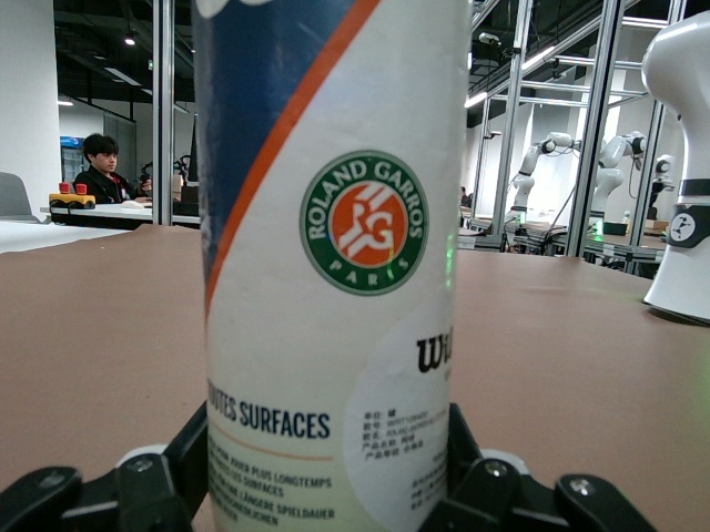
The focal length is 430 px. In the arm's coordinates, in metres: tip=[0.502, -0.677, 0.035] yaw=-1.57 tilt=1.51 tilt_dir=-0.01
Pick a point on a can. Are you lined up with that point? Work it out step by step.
Can: at (331, 122)
Where the gripper would land, going straight down: (325, 529)
Gap right in the image: about -0.002 m
Gap up in the image: about -0.055 m (as if seen from straight overhead; perspective puts the point's pixel above the landing spot)
Image right, in the arm's axes = (cos(yaw), sin(yaw)) = (cos(-1.57), sin(-1.57)) = (0.001, -1.000)
Image up, in the arm's axes = (-sin(yaw), cos(yaw)) = (1.000, 0.001)
Move = gap right * image right + gap up * image up = -0.002 * (0.001, -1.000) + (-0.055) * (1.000, 0.001) = (-0.055, 0.002) m
New position = tip + move = (0.502, -0.677) + (-0.055, 0.002) = (0.447, -0.675) m
Length of the move = sqrt((-0.055)^2 + 0.002^2) = 0.055 m
Lined up (within 0.02 m)? 0.055 >= 0.02, so no
